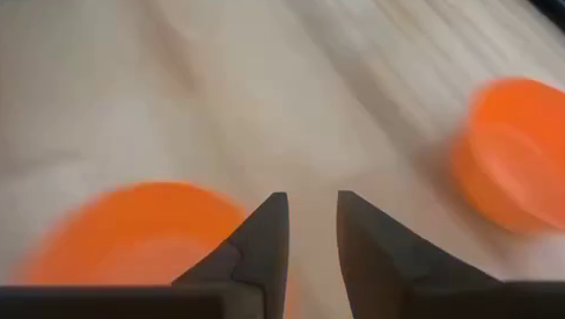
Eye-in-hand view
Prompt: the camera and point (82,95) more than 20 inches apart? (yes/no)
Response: no

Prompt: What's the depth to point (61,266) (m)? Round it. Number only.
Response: 0.18

